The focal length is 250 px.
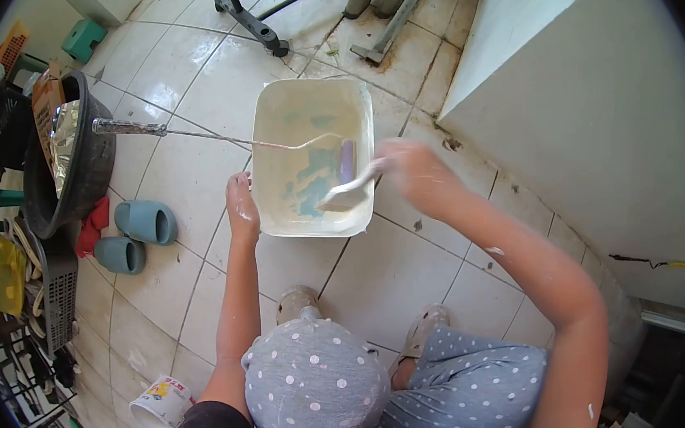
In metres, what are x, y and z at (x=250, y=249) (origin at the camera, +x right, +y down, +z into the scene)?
(-0.150, 0.059, 0.389)

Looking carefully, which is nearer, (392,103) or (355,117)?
(355,117)

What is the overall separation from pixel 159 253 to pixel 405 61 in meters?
0.885

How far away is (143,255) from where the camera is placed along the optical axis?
1.809 ft

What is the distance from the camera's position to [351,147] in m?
0.560

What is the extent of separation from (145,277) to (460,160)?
96.6 cm

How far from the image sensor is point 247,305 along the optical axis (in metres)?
0.364

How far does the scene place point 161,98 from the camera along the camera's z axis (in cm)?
57.2

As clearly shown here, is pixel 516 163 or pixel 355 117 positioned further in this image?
pixel 516 163

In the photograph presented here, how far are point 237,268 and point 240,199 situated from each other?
0.114m

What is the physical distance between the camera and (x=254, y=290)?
0.392m

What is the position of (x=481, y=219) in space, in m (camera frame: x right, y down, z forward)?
(0.151, 0.007, 0.242)

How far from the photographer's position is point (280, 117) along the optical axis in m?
0.546

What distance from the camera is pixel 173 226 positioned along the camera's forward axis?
1.808 ft

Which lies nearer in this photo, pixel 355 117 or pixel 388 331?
pixel 355 117

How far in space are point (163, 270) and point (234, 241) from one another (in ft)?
1.303

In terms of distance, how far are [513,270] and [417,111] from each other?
0.500 meters

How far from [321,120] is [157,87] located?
0.590 metres

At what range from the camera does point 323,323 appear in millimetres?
225

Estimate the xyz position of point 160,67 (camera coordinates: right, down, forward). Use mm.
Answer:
(-624, -498, 575)

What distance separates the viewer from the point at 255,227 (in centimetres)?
39.9
